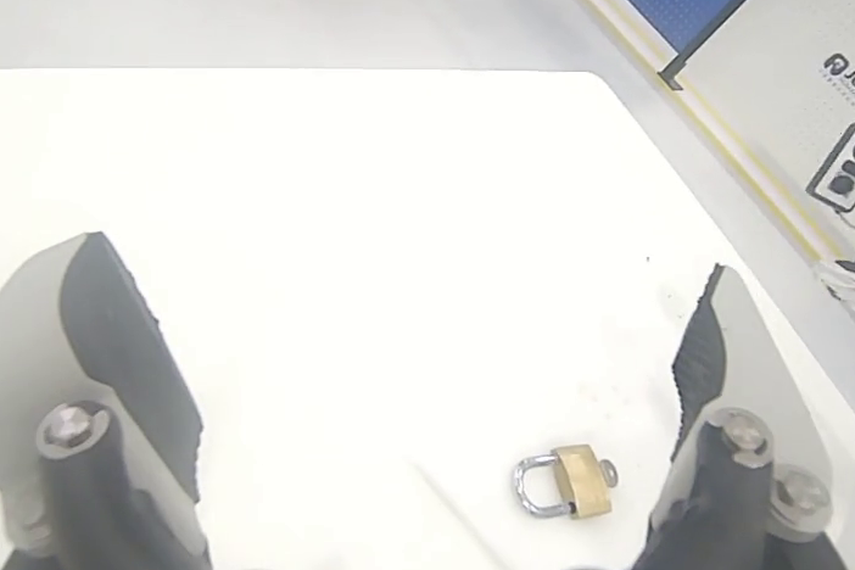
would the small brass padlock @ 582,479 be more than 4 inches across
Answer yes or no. No
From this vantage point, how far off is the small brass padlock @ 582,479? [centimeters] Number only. 39.5
